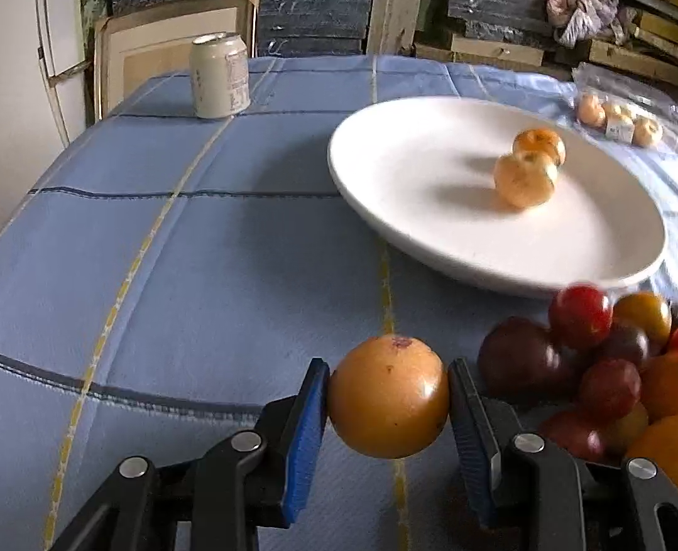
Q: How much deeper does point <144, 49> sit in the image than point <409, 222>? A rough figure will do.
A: 824 millimeters
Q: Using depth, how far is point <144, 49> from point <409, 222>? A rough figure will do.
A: 1343 millimeters
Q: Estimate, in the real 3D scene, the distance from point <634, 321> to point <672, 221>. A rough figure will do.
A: 211 millimeters
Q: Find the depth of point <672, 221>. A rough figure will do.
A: 266 millimeters
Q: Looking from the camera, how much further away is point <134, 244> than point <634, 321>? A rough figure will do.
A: 83 millimeters
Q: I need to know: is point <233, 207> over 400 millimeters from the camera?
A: no
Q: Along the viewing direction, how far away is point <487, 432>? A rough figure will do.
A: 80 millimeters
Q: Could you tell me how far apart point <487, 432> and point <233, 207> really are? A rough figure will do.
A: 233 millimeters
